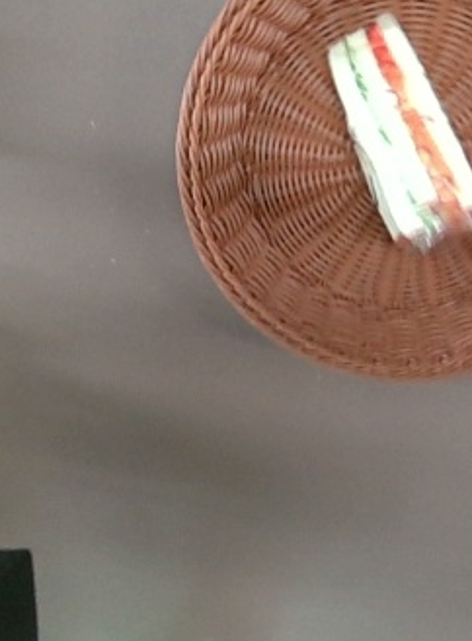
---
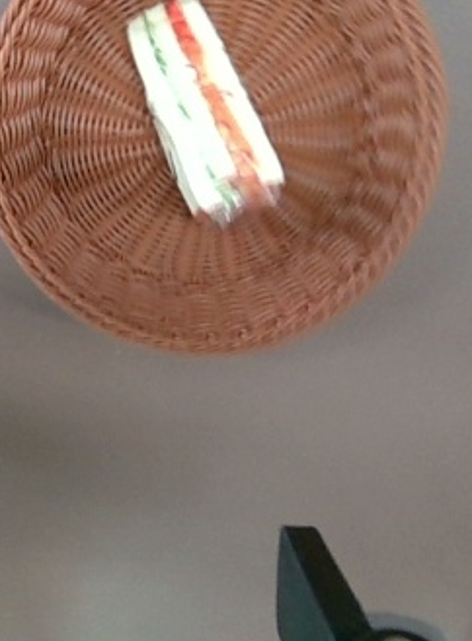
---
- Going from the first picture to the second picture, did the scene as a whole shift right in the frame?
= no
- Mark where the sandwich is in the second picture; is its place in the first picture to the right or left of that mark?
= right
